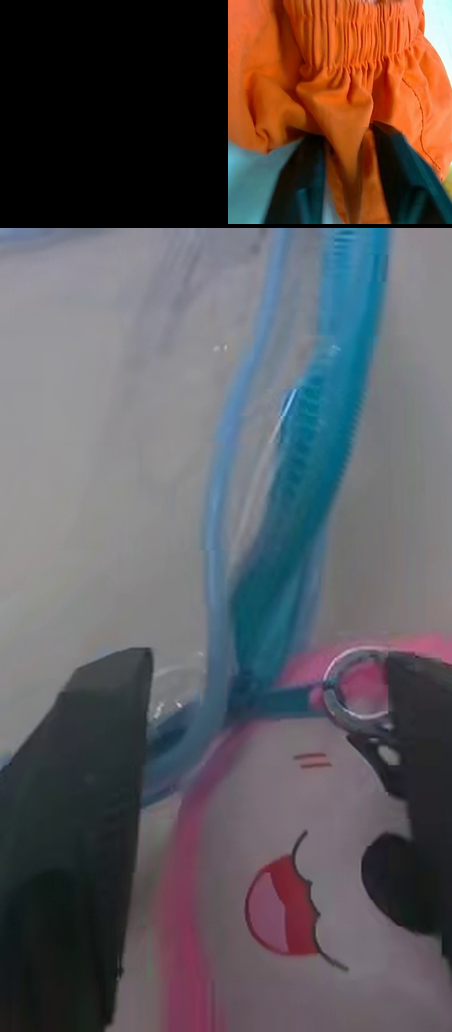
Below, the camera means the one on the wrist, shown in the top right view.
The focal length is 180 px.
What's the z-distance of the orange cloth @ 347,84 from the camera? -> 8 centimeters
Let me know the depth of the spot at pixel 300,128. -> 8 centimeters
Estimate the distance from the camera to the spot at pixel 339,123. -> 8 centimeters
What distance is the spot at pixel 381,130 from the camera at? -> 8 centimeters
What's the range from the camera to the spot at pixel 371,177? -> 9 centimeters
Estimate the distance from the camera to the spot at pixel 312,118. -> 8 centimeters
